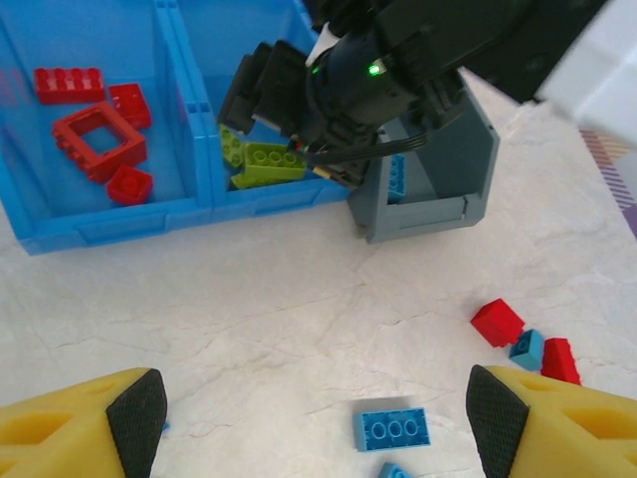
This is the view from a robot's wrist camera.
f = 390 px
- Would rotating the camera to the left push the grey bin seen at (x=428, y=214) further from the centre of view?
= yes
- To have a horizontal scan of the image reach the blue brick seen at (x=391, y=428) before the red brick seen at (x=496, y=322), should it begin at the right or left edge?
= left
